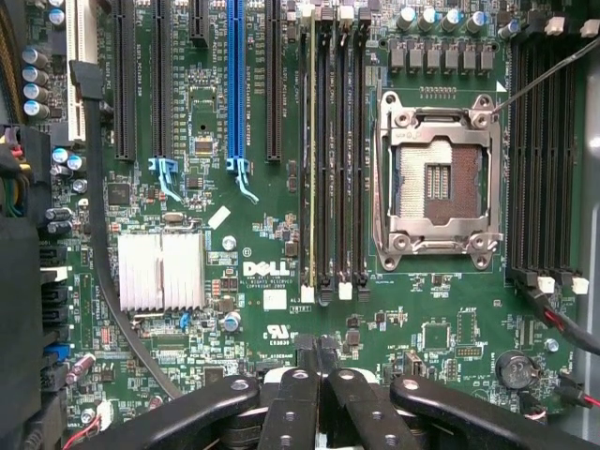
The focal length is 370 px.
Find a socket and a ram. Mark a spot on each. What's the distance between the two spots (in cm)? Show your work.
Socket: pixel (437, 178), depth ≈ 21.4 cm
Ram: pixel (312, 160), depth ≈ 20.7 cm
Offset in the image plane ≈ 7.3 cm
Depth offset = 21.4 - 20.7 = 0.7 cm
Straight-line distance = √(offset in the image plane² + depth offset²) = √(7.3² + 0.7²) = 7.3 cm
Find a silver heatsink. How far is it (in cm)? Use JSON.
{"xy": [161, 272], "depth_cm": 20.2}
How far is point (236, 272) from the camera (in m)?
0.212
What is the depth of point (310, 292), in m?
0.198
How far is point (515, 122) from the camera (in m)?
0.215
